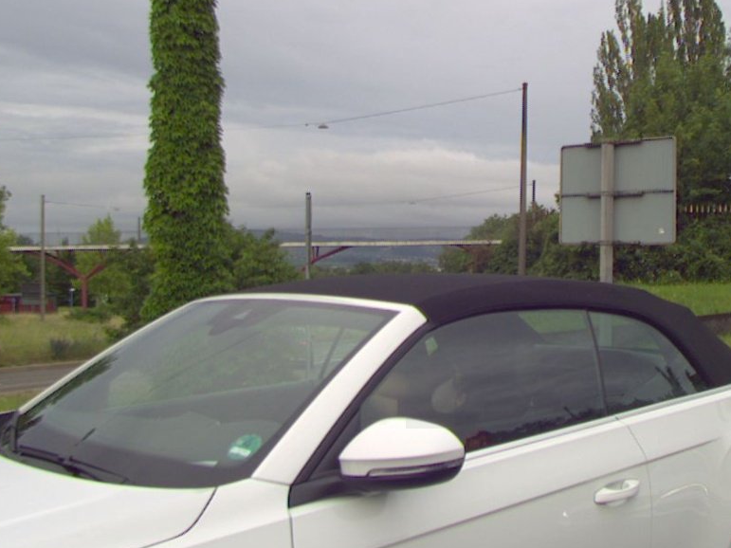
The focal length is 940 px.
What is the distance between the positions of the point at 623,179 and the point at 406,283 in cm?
1181

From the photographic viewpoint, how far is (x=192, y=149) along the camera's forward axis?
1448cm

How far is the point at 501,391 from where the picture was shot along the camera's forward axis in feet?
13.3

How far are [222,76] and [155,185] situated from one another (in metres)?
1.97

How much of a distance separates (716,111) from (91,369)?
33.8m

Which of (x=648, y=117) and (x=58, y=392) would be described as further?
(x=648, y=117)

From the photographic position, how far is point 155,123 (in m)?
14.6

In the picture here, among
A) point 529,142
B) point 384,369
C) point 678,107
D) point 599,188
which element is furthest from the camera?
point 529,142

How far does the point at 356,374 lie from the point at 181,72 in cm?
1125

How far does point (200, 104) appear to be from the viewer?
14464mm

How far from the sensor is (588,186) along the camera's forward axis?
1439 cm

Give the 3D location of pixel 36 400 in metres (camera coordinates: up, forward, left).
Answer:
(-0.41, 3.24, 1.10)

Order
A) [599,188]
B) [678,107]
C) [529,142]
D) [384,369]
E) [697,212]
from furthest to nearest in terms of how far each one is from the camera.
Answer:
[529,142]
[678,107]
[697,212]
[599,188]
[384,369]

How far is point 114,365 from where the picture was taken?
334cm

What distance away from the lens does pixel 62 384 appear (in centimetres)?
328

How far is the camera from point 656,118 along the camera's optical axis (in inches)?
1321

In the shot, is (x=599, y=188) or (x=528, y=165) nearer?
(x=599, y=188)

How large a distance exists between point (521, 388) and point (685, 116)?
35628mm

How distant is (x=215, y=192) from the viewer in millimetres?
14719

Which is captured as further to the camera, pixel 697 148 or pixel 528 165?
pixel 528 165

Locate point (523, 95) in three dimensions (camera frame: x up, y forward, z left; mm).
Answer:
(7801, 42332, -7241)

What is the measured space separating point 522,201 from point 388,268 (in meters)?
39.9

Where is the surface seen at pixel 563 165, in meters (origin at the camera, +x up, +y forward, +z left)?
(1.65, 14.71, -3.16)
